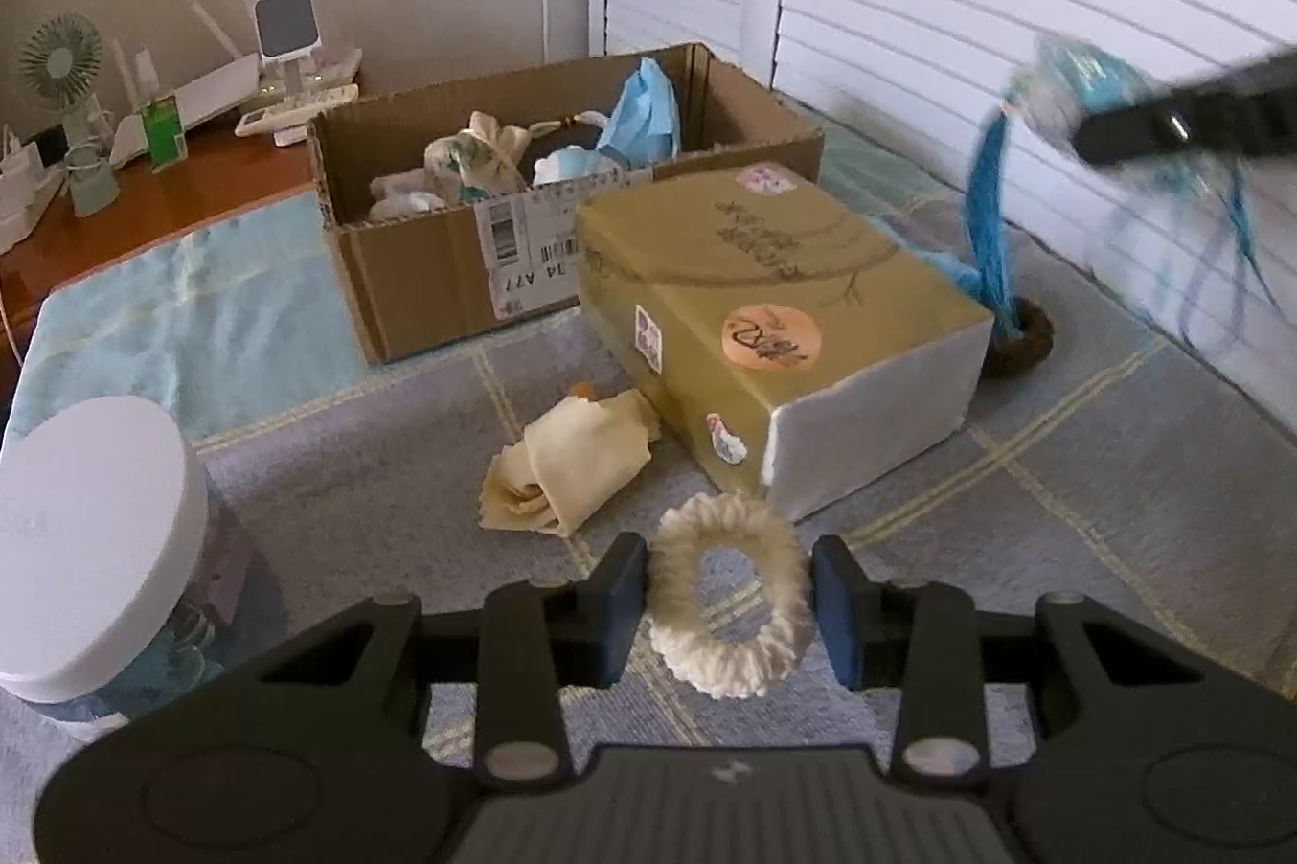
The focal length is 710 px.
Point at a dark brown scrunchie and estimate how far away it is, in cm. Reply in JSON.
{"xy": [1023, 337], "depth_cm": 28.5}
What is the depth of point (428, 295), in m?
0.264
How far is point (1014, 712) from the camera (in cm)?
18.0
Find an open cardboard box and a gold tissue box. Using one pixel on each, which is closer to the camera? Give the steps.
Open cardboard box: pixel (434, 256), depth ~ 25.3 cm
Gold tissue box: pixel (788, 332), depth ~ 21.0 cm
Depths: 21.0 < 25.3
Closer to the camera: gold tissue box
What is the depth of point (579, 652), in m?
0.095
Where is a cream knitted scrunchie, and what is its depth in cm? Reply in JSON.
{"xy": [731, 601], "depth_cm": 20.8}
